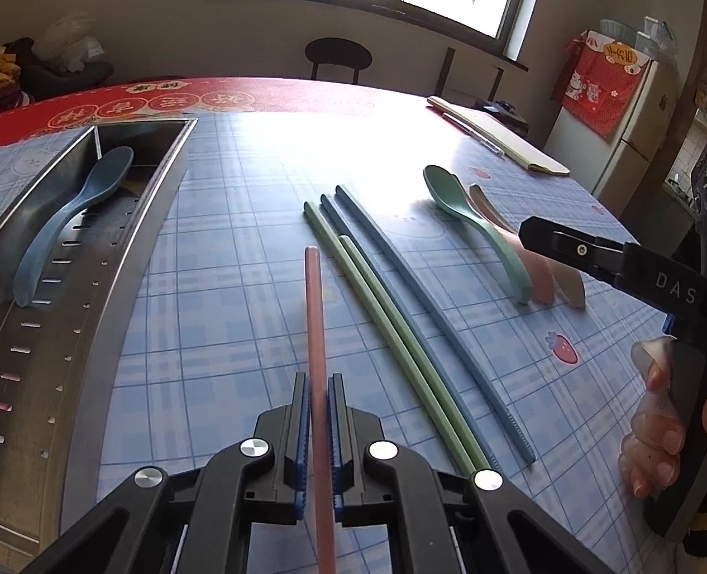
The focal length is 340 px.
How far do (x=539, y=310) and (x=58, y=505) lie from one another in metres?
0.274

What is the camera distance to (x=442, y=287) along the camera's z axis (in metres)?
0.211

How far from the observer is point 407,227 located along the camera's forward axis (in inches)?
9.82

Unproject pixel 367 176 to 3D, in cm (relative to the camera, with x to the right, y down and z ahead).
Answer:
(1.3, -9.8, 29.4)

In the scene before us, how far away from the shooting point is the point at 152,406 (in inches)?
4.54

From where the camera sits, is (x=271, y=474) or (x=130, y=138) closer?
(x=271, y=474)

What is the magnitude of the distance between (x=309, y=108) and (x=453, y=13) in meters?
1.465

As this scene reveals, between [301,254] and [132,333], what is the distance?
0.344 ft

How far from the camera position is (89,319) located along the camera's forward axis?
9.1 cm

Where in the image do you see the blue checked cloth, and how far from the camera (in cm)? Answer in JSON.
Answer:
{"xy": [230, 269], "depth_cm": 17.8}

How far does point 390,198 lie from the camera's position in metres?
0.275

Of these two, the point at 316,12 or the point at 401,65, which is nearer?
the point at 316,12

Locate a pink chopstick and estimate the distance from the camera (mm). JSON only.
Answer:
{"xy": [314, 314], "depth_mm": 133}

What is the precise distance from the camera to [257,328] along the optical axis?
157 mm

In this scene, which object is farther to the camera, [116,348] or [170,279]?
[170,279]

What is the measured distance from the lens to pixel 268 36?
0.963m

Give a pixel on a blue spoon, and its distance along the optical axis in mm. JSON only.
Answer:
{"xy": [53, 228], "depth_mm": 136}

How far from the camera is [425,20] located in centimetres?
110.3

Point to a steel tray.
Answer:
(141, 258)

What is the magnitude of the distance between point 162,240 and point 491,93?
1804 millimetres

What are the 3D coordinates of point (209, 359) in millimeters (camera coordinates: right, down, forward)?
(-62, 32, 138)
